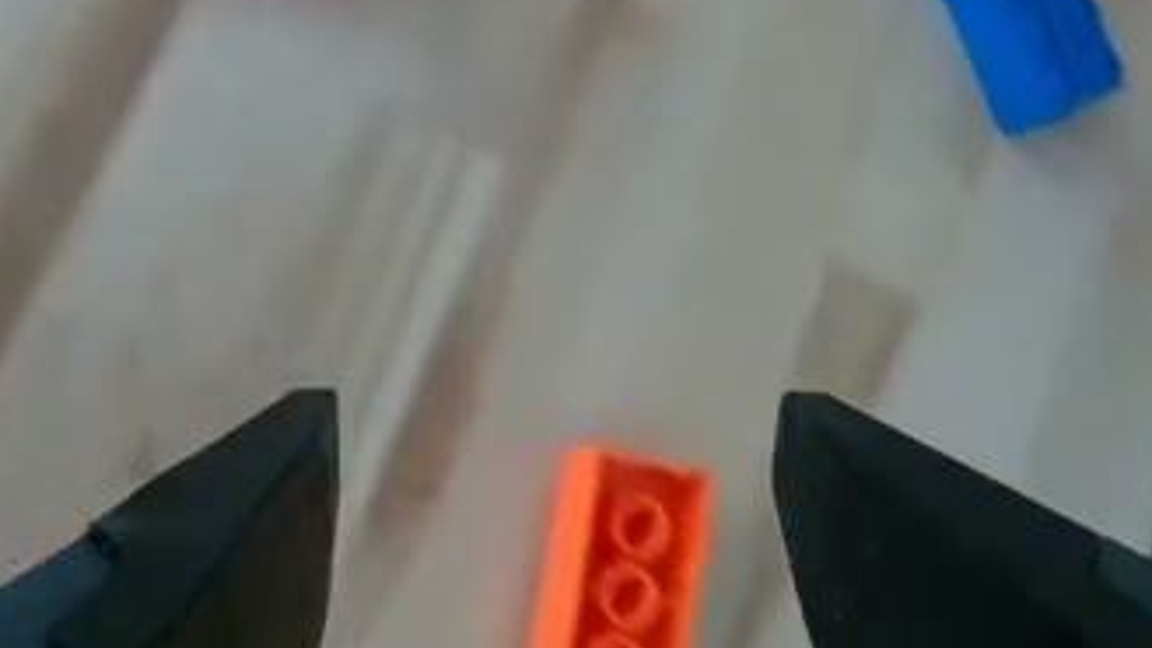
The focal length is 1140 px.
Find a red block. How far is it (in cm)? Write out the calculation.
Pixel: (614, 593)
Edges: (538, 586), (698, 608)
Size in pixels = √((698 - 538)² + (608 - 586)²) = 162 px
Actual size ≈ 3.8 cm
Depth = focal length × actual size / size in pixels = 1140 × 3.8 / 162 = 26.7 cm
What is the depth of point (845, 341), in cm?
31.0
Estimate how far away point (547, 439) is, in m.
0.281
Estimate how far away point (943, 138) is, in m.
0.328
